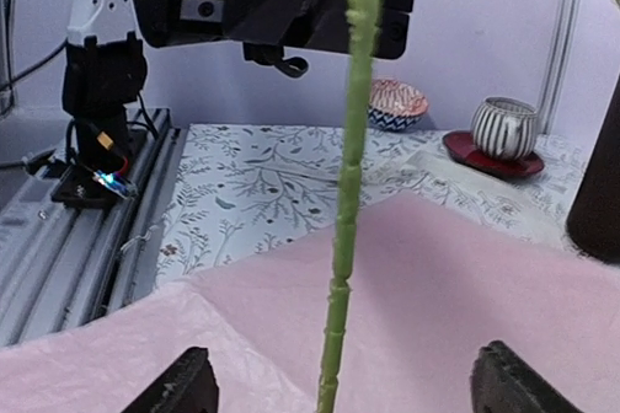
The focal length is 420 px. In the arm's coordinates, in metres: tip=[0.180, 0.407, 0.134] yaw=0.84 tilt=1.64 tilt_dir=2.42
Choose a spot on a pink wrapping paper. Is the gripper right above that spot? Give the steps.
Pink wrapping paper: at (444, 285)
Where the gripper would land: below the picture
Error right in the picture: about 0.098 m
Error up in the picture: about 0.192 m
Picture right, in the arm's axes = (cos(yaw), sin(yaw)) = (cos(0.84), sin(0.84)) = (0.667, 0.745)
Picture up, in the arm's axes = (-sin(yaw), cos(yaw)) = (-0.745, 0.667)
Move = error right * picture right + error up * picture up = 0.098 * (0.667, 0.745) + 0.192 * (-0.745, 0.667) = (-0.078, 0.201) m
Target = tip + move = (0.180, 0.407) + (-0.078, 0.201) = (0.102, 0.608) m
Length of the move = sqrt((-0.078)^2 + 0.201^2) = 0.216 m
Lined up (within 0.02 m)? 0.216 >= 0.02, so no
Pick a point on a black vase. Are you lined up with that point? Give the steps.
Black vase: at (616, 204)
Where the gripper would land: below the picture
Error right in the picture: about 0.280 m
Error up in the picture: about 0.238 m
Picture right, in the arm's axes = (cos(yaw), sin(yaw)) = (cos(0.84), sin(0.84)) = (0.667, 0.745)
Picture up, in the arm's axes = (-sin(yaw), cos(yaw)) = (-0.745, 0.667)
Move = error right * picture right + error up * picture up = 0.280 * (0.667, 0.745) + 0.238 * (-0.745, 0.667) = (0.009, 0.367) m
Target = tip + move = (0.180, 0.407) + (0.009, 0.367) = (0.189, 0.774) m
Length of the move = sqrt(0.009^2 + 0.367^2) = 0.367 m
Lined up (within 0.02 m)? 0.367 >= 0.02, so no
